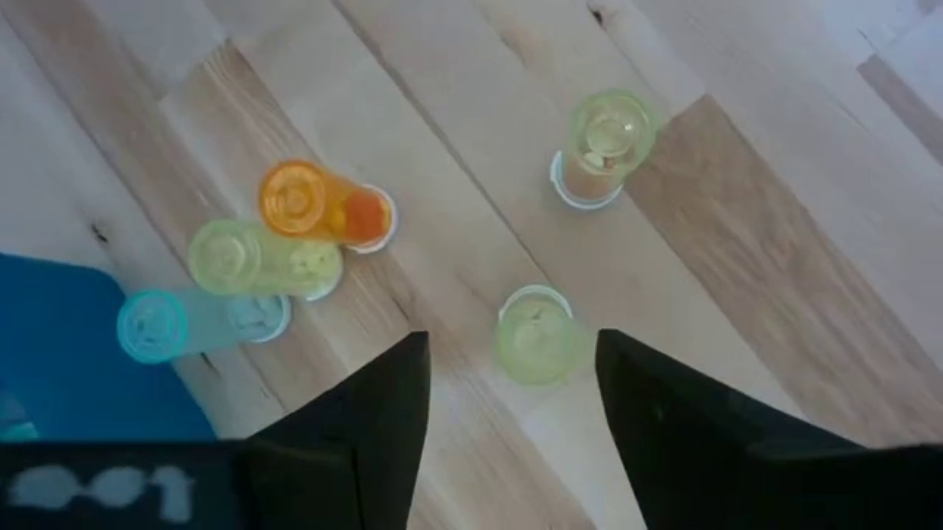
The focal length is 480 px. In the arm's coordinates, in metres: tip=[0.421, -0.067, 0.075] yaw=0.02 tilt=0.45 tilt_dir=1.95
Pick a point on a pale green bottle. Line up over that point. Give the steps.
Pale green bottle: at (534, 337)
Where the gripper would land: (524, 344)
Offset right in the image ≈ 0.003 m
Offset up in the image ≈ 0.002 m
Image right, in the arm's axes = (cos(yaw), sin(yaw)) = (cos(0.02), sin(0.02)) = (1.000, 0.020)
Image up, in the arm's axes = (-sin(yaw), cos(yaw)) = (-0.020, 1.000)
Move = offset right * image right + offset up * image up = 0.003 * (1.000, 0.020) + 0.002 * (-0.020, 1.000) = (0.003, 0.002) m
Target = tip + move = (0.421, -0.067) + (0.003, 0.002) = (0.424, -0.065) m
Distance to move = sqrt(0.003^2 + 0.002^2) = 0.004 m
Already lined up (within 0.02 m)? 0.004 < 0.02, so yes
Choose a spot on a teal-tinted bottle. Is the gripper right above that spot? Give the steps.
Teal-tinted bottle: at (186, 320)
Where the gripper would land: (524, 344)
Offset right in the image ≈ -0.102 m
Offset up in the image ≈ 0.006 m
Image right, in the arm's axes = (cos(yaw), sin(yaw)) = (cos(0.02), sin(0.02)) = (1.000, 0.020)
Image up, in the arm's axes = (-sin(yaw), cos(yaw)) = (-0.020, 1.000)
Move = offset right * image right + offset up * image up = -0.102 * (1.000, 0.020) + 0.006 * (-0.020, 1.000) = (-0.102, 0.004) m
Target = tip + move = (0.421, -0.067) + (-0.102, 0.004) = (0.319, -0.063) m
Distance to move = sqrt((-0.102)^2 + 0.004^2) = 0.102 m
Lined up (within 0.02 m)? 0.102 >= 0.02, so no
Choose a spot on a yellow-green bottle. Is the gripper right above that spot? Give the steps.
Yellow-green bottle: at (260, 258)
Where the gripper would land: (524, 344)
Offset right in the image ≈ -0.076 m
Offset up in the image ≈ 0.025 m
Image right, in the arm's axes = (cos(yaw), sin(yaw)) = (cos(0.02), sin(0.02)) = (1.000, 0.020)
Image up, in the arm's axes = (-sin(yaw), cos(yaw)) = (-0.020, 1.000)
Move = offset right * image right + offset up * image up = -0.076 * (1.000, 0.020) + 0.025 * (-0.020, 1.000) = (-0.076, 0.023) m
Target = tip + move = (0.421, -0.067) + (-0.076, 0.023) = (0.345, -0.044) m
Distance to move = sqrt((-0.076)^2 + 0.023^2) = 0.079 m
Lined up (within 0.02 m)? 0.079 >= 0.02, so no
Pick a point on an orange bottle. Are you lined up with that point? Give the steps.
Orange bottle: at (318, 205)
Where the gripper would land: (524, 344)
Offset right in the image ≈ -0.056 m
Offset up in the image ≈ 0.039 m
Image right, in the arm's axes = (cos(yaw), sin(yaw)) = (cos(0.02), sin(0.02)) = (1.000, 0.020)
Image up, in the arm's axes = (-sin(yaw), cos(yaw)) = (-0.020, 1.000)
Move = offset right * image right + offset up * image up = -0.056 * (1.000, 0.020) + 0.039 * (-0.020, 1.000) = (-0.057, 0.038) m
Target = tip + move = (0.421, -0.067) + (-0.057, 0.038) = (0.364, -0.029) m
Distance to move = sqrt((-0.057)^2 + 0.038^2) = 0.069 m
Lined up (within 0.02 m)? 0.069 >= 0.02, so no
